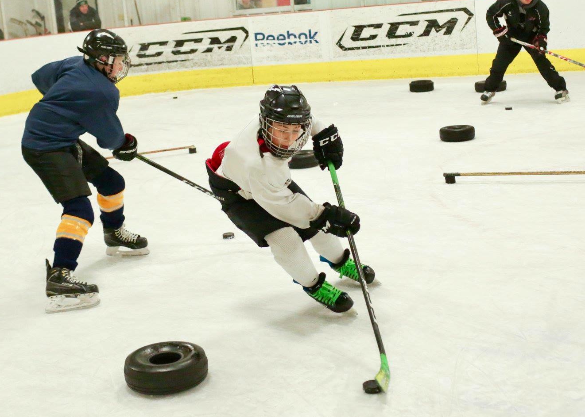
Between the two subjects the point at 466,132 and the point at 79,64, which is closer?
the point at 79,64

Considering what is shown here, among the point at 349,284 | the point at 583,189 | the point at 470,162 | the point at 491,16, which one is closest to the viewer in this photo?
the point at 349,284

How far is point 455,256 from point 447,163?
1839 mm

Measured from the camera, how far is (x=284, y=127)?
2575 millimetres

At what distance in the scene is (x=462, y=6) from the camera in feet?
29.8

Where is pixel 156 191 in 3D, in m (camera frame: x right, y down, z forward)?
(-0.87, -0.11, 5.10)

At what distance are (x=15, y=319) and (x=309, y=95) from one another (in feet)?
20.0

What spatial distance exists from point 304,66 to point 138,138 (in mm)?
3416

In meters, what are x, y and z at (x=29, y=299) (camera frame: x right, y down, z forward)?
(-1.12, 0.39, 3.38)

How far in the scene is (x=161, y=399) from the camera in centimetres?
240

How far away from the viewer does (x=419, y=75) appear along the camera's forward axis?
31.0ft

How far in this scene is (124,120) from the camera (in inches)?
324

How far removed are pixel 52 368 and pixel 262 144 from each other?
103 cm

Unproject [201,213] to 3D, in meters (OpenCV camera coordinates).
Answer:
(-0.52, 0.03, 4.51)

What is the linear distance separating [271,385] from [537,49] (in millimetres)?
5544

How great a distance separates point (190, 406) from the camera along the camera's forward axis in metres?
2.34

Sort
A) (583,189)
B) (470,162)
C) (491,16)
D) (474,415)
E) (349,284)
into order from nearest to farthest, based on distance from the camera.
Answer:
(474,415)
(349,284)
(583,189)
(470,162)
(491,16)

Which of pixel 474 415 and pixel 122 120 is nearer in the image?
pixel 474 415

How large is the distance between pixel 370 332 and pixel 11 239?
2.39 meters

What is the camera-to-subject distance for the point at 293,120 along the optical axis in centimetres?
255

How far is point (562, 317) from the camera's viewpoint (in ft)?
9.03

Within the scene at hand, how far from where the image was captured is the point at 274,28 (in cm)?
997
